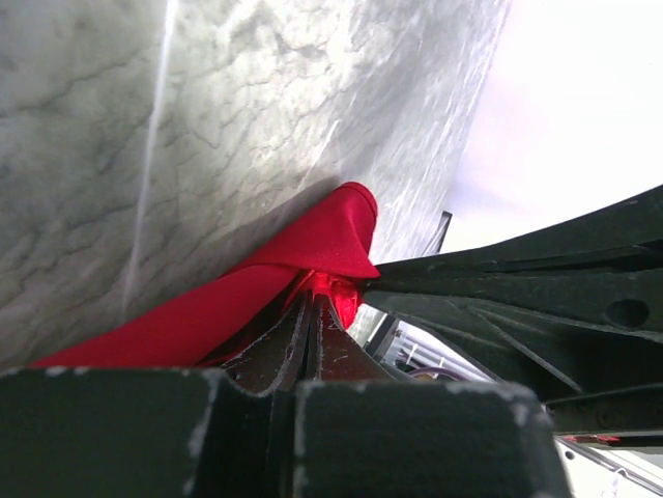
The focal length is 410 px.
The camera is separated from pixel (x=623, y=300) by 0.10 m.
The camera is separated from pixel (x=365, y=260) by 0.14 m.
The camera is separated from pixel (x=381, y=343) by 0.43 m.
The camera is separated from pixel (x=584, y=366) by 0.13 m.
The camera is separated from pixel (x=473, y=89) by 0.38 m.
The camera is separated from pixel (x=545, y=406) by 0.15 m.
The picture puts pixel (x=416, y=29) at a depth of 0.19 m.
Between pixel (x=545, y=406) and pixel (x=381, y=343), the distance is 0.29 m.
